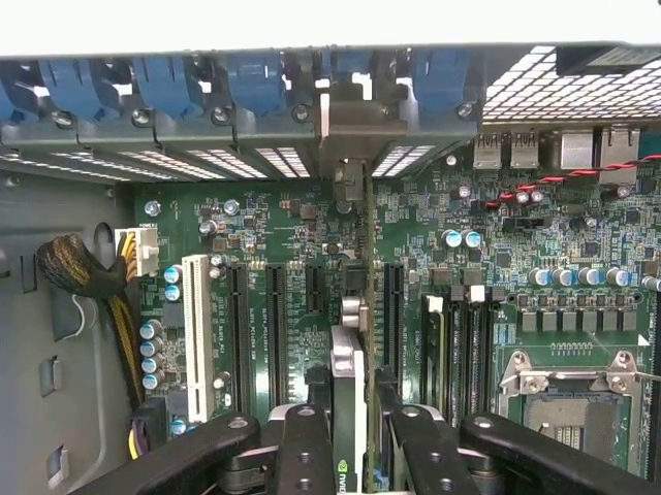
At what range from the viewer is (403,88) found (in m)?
0.10

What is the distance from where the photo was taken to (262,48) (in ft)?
0.20

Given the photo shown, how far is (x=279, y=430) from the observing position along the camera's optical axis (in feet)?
0.34

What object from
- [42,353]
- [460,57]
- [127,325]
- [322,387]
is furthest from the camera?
[127,325]

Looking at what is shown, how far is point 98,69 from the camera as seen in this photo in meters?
0.09

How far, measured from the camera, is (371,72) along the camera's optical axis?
9.7cm

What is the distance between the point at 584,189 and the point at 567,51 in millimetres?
156

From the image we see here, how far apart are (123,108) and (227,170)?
6.9 centimetres

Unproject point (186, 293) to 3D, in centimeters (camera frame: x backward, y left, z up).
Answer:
(-20.4, 7.2, -2.1)

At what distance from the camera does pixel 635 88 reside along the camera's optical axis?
0.422 feet

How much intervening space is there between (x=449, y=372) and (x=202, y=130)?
0.18 metres

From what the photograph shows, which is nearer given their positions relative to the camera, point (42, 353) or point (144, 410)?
point (42, 353)

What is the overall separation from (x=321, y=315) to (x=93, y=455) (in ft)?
0.41

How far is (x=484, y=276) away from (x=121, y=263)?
176 mm

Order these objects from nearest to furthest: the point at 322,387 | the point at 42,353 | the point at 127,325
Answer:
the point at 322,387, the point at 42,353, the point at 127,325

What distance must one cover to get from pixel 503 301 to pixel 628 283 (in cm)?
6.5

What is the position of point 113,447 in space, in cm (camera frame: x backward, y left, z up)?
(-20.2, 10.9, -9.8)

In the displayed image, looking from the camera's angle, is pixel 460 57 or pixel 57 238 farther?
pixel 57 238

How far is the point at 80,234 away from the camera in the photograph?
0.18 m

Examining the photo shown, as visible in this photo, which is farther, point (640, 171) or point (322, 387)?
point (640, 171)

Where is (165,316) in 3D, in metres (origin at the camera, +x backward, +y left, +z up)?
(-0.213, 0.086, -0.033)

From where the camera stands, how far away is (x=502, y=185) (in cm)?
20.7

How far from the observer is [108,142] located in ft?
0.34
